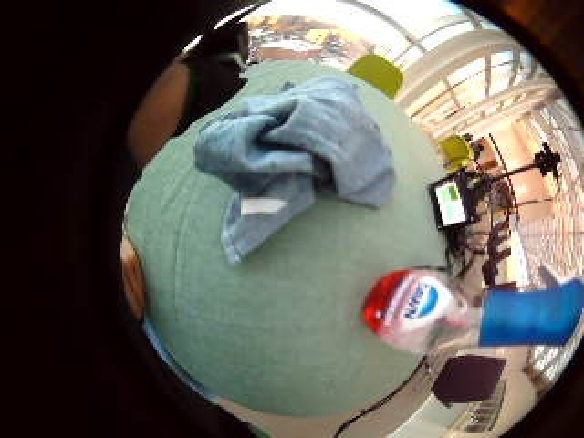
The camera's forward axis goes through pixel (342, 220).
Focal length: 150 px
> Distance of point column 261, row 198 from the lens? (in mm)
128 mm.
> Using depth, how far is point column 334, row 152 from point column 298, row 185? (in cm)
4.9 cm.
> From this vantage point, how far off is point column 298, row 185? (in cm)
14.5 cm.
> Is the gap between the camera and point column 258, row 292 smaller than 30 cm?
Yes.
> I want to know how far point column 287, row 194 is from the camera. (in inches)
5.5 in.
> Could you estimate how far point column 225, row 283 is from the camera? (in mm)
116 mm.
